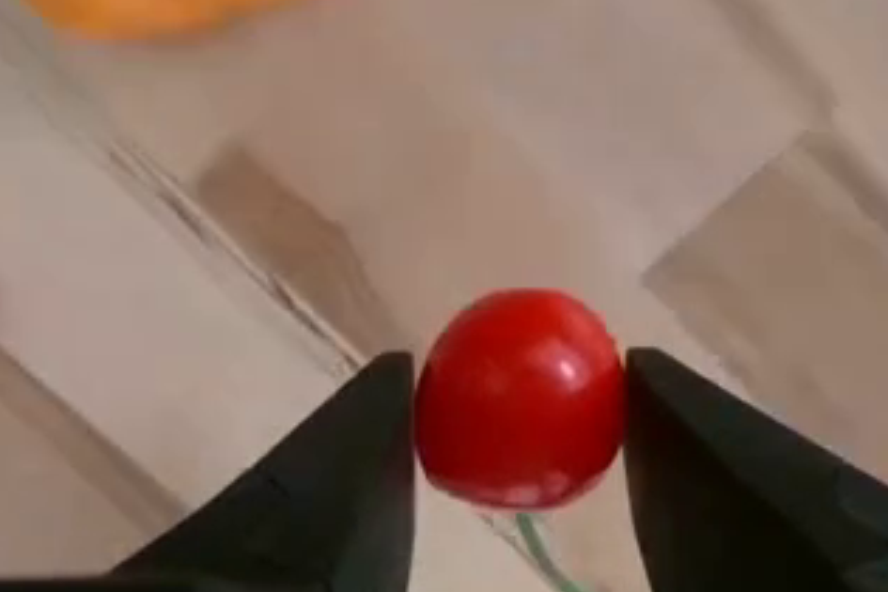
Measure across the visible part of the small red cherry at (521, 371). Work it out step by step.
Real size ≈ 2.5 cm
Edges: (521, 288), (521, 511)
Size in pixels = 511 - 288 = 223 px
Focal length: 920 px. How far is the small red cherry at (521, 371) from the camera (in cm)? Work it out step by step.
Depth = focal length * real size / size in pixels = 920 * 2.5 / 223 = 10.3 cm
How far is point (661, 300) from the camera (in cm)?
15.5
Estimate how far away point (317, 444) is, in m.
0.080
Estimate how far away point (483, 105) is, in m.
0.146
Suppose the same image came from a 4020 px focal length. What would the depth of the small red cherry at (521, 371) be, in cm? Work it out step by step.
Depth = focal length * real size / size in pixels = 4020 * 2.5 / 223 = 45.1 cm
